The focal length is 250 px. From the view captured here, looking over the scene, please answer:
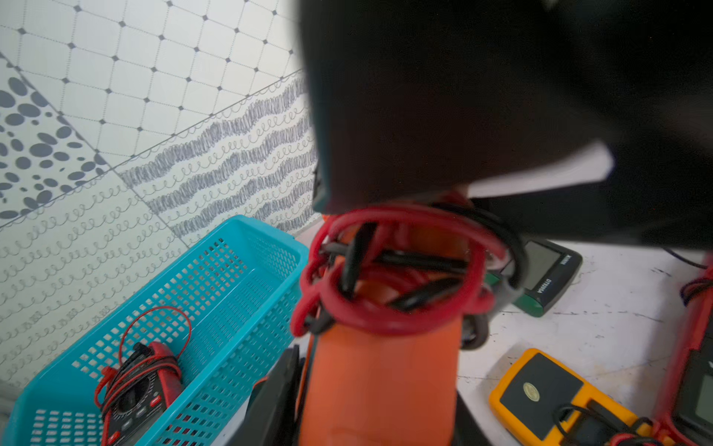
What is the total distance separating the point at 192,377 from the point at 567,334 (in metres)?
0.487

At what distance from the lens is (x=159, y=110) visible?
396mm

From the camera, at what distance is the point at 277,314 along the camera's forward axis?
0.308 meters

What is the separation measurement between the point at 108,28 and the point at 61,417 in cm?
48.7

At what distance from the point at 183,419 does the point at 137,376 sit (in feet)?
0.440

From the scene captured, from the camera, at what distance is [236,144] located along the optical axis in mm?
462

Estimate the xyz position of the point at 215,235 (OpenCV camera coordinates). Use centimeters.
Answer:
(-25.2, 3.2, 46.3)

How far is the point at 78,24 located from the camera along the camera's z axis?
32.8cm

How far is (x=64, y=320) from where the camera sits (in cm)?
45.4

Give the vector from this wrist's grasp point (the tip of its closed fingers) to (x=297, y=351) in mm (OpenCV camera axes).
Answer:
(-20, -4, -3)

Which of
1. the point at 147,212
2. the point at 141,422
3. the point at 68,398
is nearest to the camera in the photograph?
the point at 141,422

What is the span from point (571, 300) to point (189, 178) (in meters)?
0.579

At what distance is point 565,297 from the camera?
0.276m

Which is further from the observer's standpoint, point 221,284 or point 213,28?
point 221,284

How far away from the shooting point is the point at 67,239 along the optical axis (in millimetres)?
409

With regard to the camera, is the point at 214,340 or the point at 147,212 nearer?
the point at 214,340

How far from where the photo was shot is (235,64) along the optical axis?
41.5 centimetres

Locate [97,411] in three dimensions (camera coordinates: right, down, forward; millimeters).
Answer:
(-365, 262, 359)

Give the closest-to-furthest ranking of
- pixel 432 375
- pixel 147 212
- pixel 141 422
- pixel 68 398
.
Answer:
pixel 432 375 → pixel 141 422 → pixel 68 398 → pixel 147 212

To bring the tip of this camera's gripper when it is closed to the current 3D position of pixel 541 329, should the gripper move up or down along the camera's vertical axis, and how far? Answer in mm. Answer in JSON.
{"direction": "down", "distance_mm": 60}

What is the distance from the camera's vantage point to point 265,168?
1.641 ft

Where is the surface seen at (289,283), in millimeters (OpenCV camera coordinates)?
(-74, 73, 296)

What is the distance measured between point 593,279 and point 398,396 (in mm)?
342

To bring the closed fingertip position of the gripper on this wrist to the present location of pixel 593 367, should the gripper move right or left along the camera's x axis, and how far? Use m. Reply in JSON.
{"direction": "right", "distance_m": 0.220}

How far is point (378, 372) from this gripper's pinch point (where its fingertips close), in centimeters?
4.2

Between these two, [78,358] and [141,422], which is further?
[78,358]

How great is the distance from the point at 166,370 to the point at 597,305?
0.528 m
